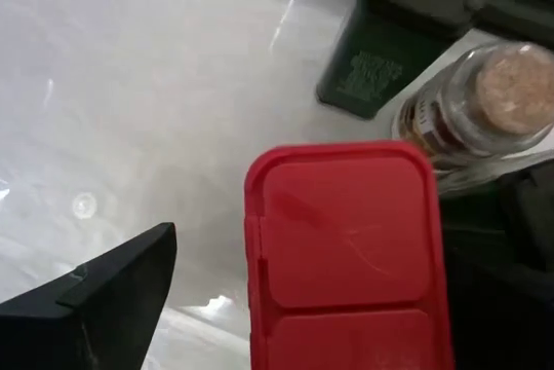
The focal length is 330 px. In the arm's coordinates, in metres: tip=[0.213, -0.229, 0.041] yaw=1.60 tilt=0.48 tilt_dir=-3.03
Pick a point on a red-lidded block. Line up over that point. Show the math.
Red-lidded block: at (344, 257)
Spot straight below the gripper: (296, 241)
Offset right in the picture ≈ 0.008 m
Offset up in the picture ≈ -0.001 m
Picture right, in the arm's axes = (cos(yaw), sin(yaw)) = (cos(1.60), sin(1.60)) = (-0.029, 1.000)
Picture up, in the arm's axes = (-sin(yaw), cos(yaw)) = (-1.000, -0.029)
Move = offset right × picture right + offset up × picture up = 0.008 × (-0.029, 1.000) + (-0.001) × (-1.000, -0.029) = (0.001, 0.008) m
Goal = tip + move = (0.213, -0.229) + (0.001, 0.008) = (0.214, -0.221) m
Distance to move = √(0.001² + 0.008²) = 0.008 m
Lined up before the move (within 0.02 m)? 0.008 < 0.02, so yes
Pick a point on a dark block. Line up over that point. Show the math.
Dark block: at (368, 62)
Spot straight below the gripper: (296, 241)
Offset right in the picture ≈ 0.026 m
Offset up in the picture ≈ 0.061 m
Picture right, in the arm's axes = (cos(yaw), sin(yaw)) = (cos(1.60), sin(1.60)) = (-0.029, 1.000)
Picture up, in the arm's axes = (-sin(yaw), cos(yaw)) = (-1.000, -0.029)
Move = offset right × picture right + offset up × picture up = 0.026 × (-0.029, 1.000) + 0.061 × (-1.000, -0.029) = (-0.062, 0.024) m
Goal = tip + move = (0.213, -0.229) + (-0.062, 0.024) = (0.151, -0.205) m
Distance to move = √((-0.062)² + 0.024²) = 0.066 m
Lined up before the move (within 0.02 m)? 0.066 ≥ 0.02, so no
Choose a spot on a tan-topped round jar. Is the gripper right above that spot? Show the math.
Tan-topped round jar: at (498, 99)
Spot straight below the gripper: (296, 241)
Offset right in the picture ≈ 0.064 m
Offset up in the picture ≈ 0.045 m
Picture right, in the arm's axes = (cos(yaw), sin(yaw)) = (cos(1.60), sin(1.60)) = (-0.029, 1.000)
Picture up, in the arm's axes = (-sin(yaw), cos(yaw)) = (-1.000, -0.029)
Move = offset right × picture right + offset up × picture up = 0.064 × (-0.029, 1.000) + 0.045 × (-1.000, -0.029) = (-0.047, 0.063) m
Goal = tip + move = (0.213, -0.229) + (-0.047, 0.063) = (0.166, -0.166) m
Distance to move = √((-0.047)² + 0.063²) = 0.079 m
Lined up (within 0.02 m)? 0.079 ≥ 0.02, so no
